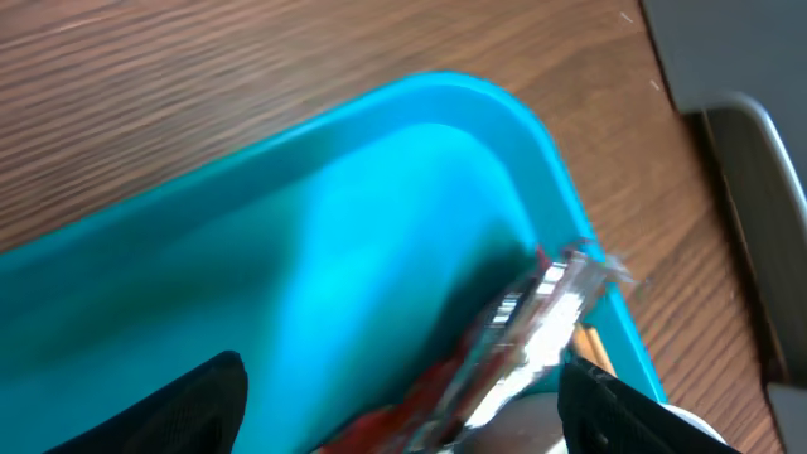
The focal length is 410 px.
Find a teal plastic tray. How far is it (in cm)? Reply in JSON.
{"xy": [312, 257], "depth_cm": 13.9}
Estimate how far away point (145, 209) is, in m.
0.111
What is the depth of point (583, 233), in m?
0.158
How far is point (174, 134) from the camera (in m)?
0.128
